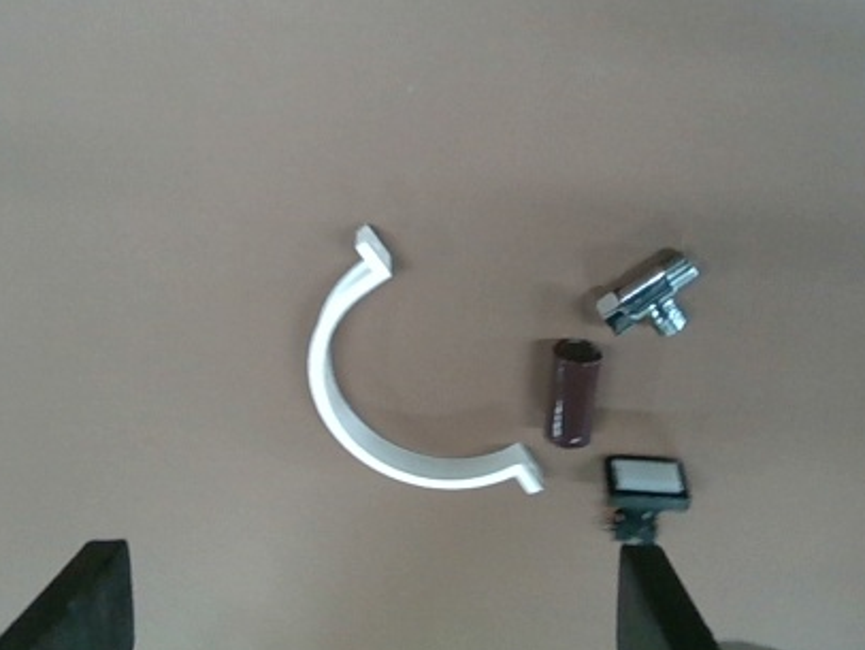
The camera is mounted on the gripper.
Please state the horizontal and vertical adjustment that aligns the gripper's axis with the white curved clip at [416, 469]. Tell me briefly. You'd move 0.003 metres right and 0.092 metres down.
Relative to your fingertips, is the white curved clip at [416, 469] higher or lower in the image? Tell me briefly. In the image, the white curved clip at [416, 469] appears higher than the fingertips.
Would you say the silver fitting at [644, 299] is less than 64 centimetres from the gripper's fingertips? yep
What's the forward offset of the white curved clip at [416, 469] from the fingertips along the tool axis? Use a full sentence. For the fingertips to be even with the white curved clip at [416, 469], the arm must advance 0.357 metres.
